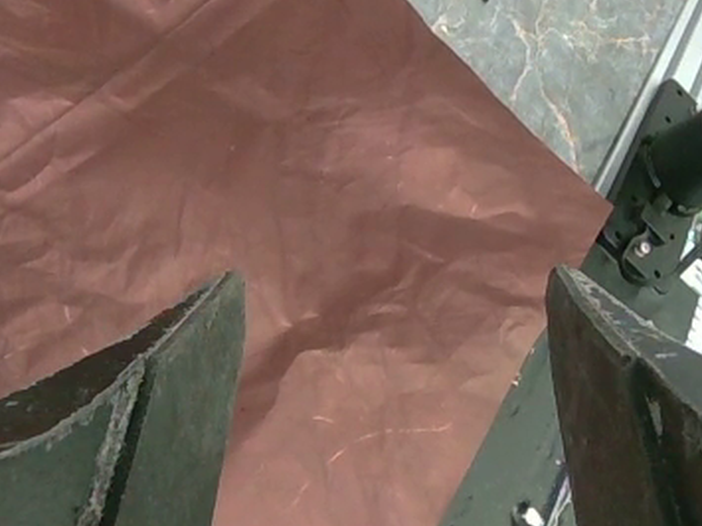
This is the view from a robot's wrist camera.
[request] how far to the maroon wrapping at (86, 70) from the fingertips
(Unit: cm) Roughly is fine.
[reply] 29cm.
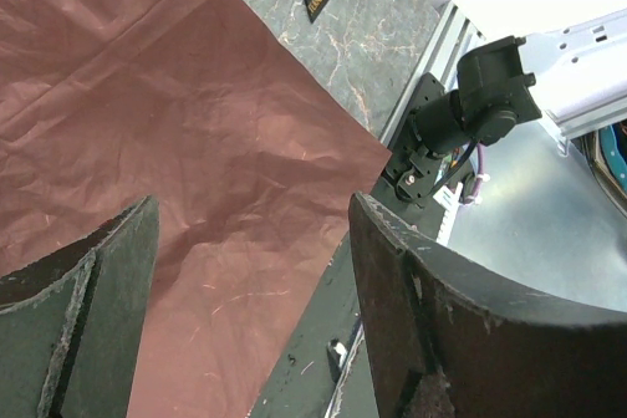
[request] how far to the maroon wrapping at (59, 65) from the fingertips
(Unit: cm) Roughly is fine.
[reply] 28cm.
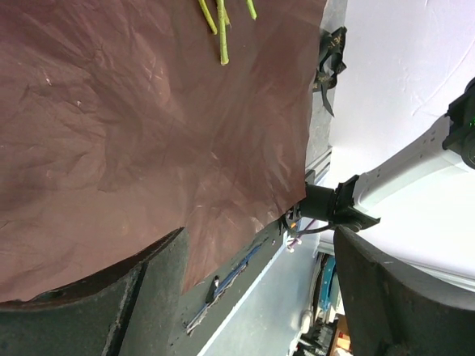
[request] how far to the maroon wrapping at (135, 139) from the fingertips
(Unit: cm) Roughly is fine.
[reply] 11cm.
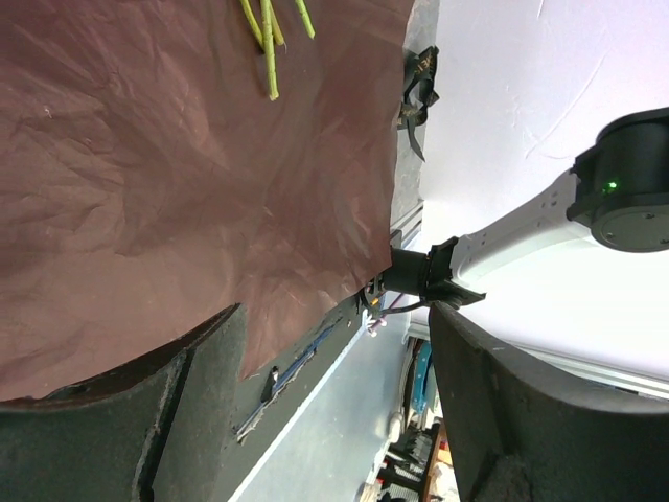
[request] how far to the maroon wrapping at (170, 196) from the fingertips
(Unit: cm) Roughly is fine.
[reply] 11cm.
